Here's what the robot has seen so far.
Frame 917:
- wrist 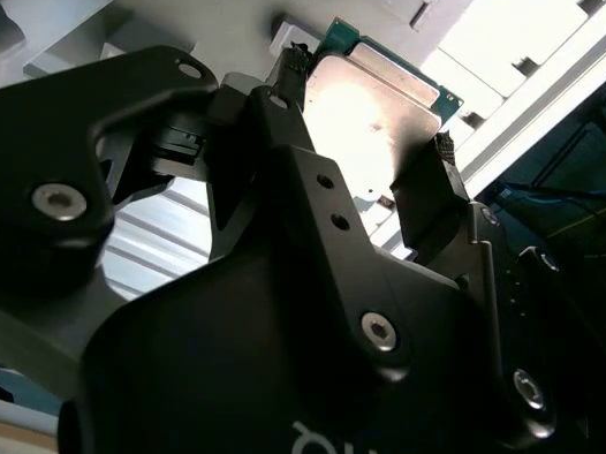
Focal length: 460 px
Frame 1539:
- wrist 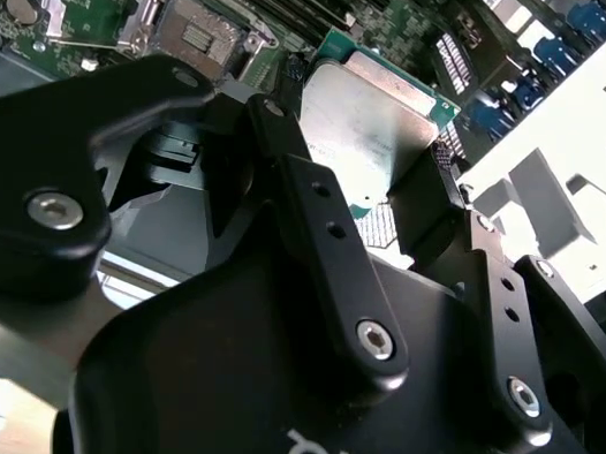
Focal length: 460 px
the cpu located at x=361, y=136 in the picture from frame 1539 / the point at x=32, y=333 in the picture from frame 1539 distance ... 4.3 in.
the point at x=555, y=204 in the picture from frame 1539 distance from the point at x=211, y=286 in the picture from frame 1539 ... 12.2 in.
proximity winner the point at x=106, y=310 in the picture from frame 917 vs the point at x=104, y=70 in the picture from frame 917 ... The point at x=106, y=310 in the picture from frame 917.
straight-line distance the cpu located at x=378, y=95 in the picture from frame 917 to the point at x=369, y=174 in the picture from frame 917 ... 1.2 in.
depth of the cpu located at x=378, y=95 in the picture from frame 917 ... 6.3 in.
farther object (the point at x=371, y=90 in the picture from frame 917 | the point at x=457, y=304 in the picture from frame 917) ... The point at x=371, y=90 in the picture from frame 917.
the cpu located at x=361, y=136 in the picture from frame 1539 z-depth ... 5.8 in.
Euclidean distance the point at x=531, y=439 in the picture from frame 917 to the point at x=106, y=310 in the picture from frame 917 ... 2.9 in.
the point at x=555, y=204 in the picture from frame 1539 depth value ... 12.4 in.
